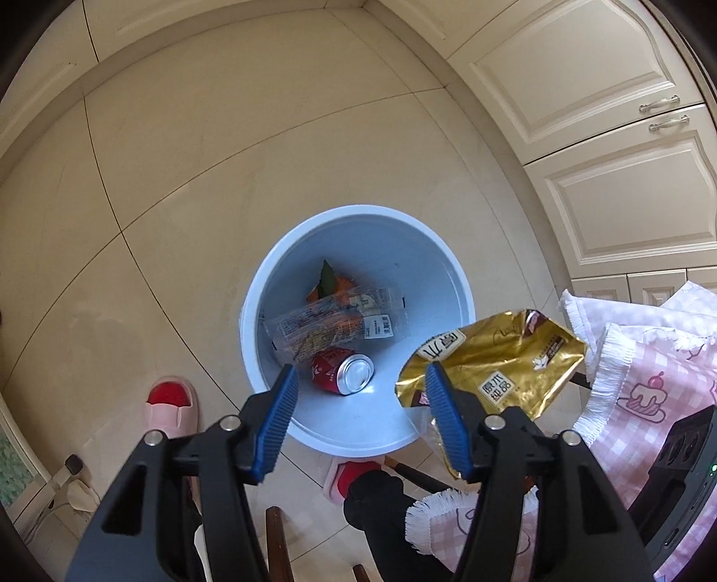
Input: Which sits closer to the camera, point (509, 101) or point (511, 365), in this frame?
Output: Point (511, 365)
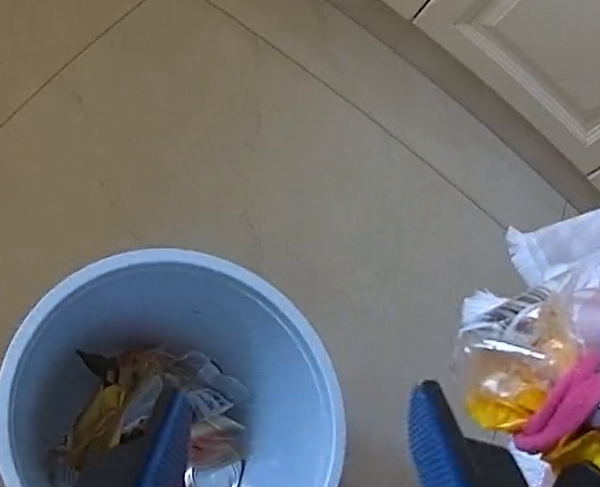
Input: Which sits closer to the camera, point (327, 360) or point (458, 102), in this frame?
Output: Point (327, 360)
